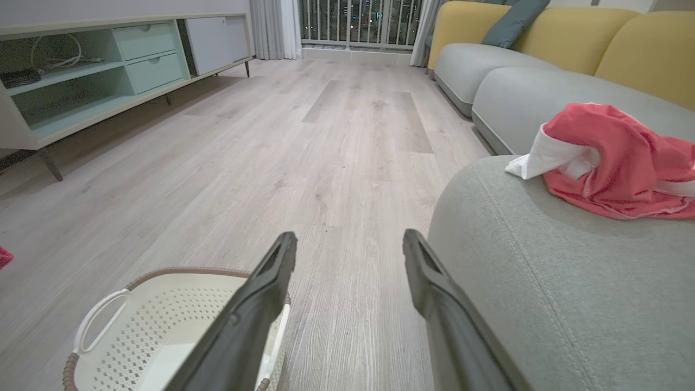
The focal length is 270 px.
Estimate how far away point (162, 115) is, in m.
1.69
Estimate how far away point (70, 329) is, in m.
0.56
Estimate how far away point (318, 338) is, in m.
0.56
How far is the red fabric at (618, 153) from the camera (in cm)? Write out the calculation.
True size ≈ 12.2 cm
Edges: (618, 110), (618, 219)
Size in pixels = 219 - 110 = 109 px
Distance = focal length × true size / size in pixels = 270 × 12.2 / 109 = 30.2 cm
